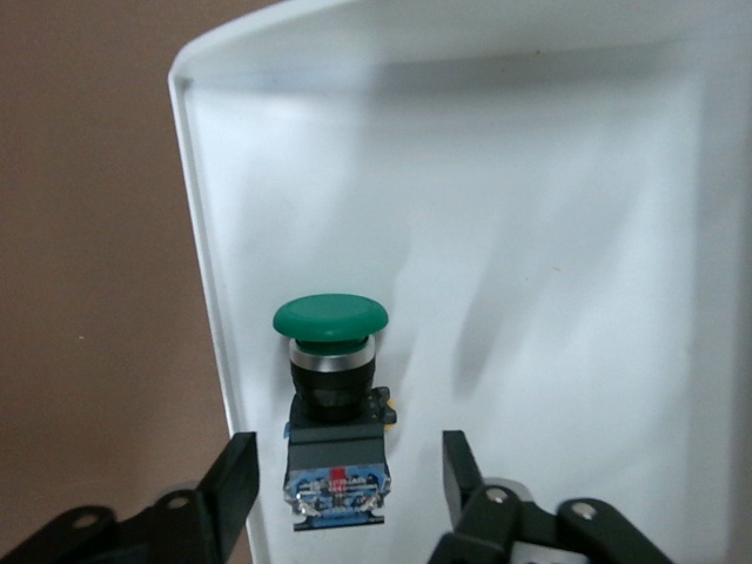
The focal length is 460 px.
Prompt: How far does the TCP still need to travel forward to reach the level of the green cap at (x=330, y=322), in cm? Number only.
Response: 2.5

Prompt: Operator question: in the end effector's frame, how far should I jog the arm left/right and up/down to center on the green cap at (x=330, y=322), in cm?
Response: left 0.8; up 4.1

